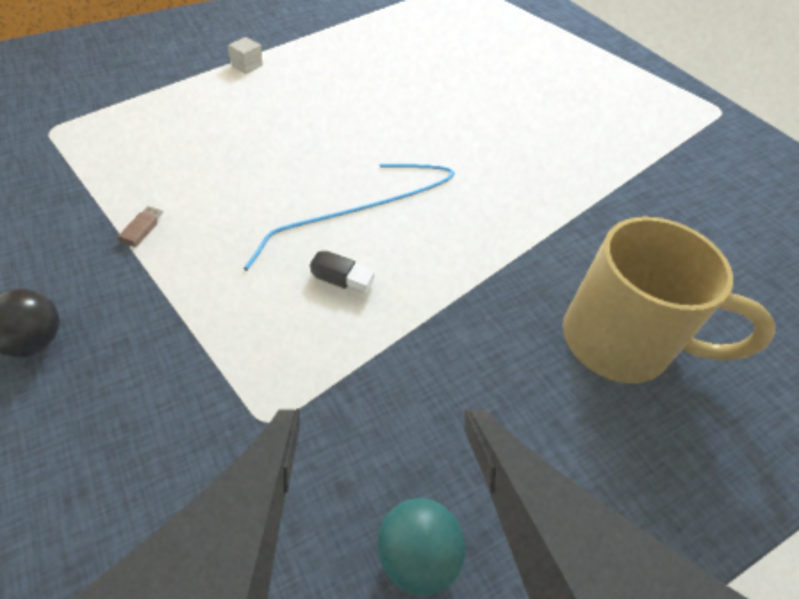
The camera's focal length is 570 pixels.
In the wrist-mounted camera's picture, how far above or below the tool's aim does the ball at pixel 421,546 appear in cm? No need to be exact.
=> down by 10
What advance is still needed to bring the fingertips level with the ball at pixel 20,323 in cm? No need to be exact.
=> 17
How far forward must the end effector still travel before its fingertips come level with the plug at pixel 341,271 in cm? No need to be exact.
=> 23
Lateral offset, tool tip to the mug in cm? No need to be exact.
=> right by 16
What vertical jog, in the gripper frame, puts the fingertips in line with the spot at pixel 505,578 in cm? No need to be exact.
=> down by 13
Relative to the gripper, is the ball at pixel 20,323 on the left?
=> yes
gripper-frame offset to the plug at pixel 140,227 in cm? No need to be exact.
=> left by 17; up by 2; forward by 27
